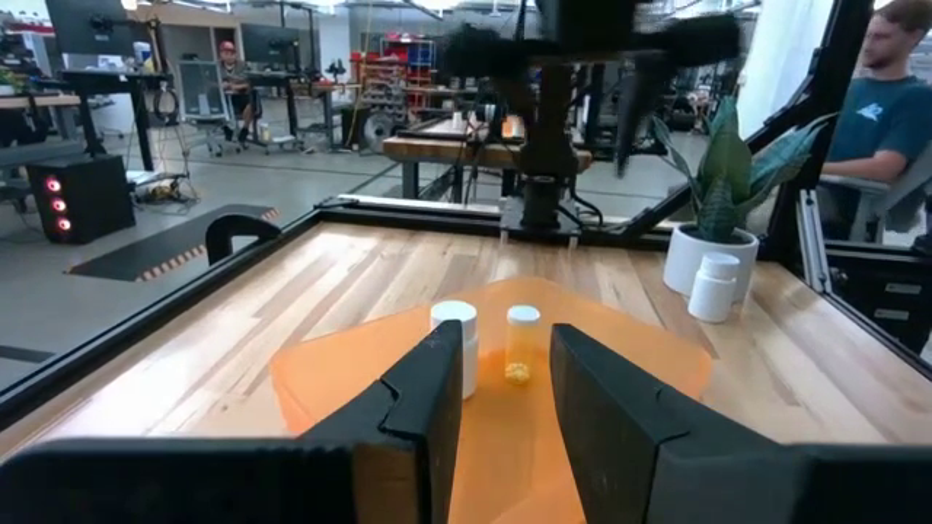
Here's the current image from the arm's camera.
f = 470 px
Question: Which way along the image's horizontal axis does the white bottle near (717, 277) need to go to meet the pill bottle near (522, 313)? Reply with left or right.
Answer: left

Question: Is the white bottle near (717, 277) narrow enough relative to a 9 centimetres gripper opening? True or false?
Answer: true

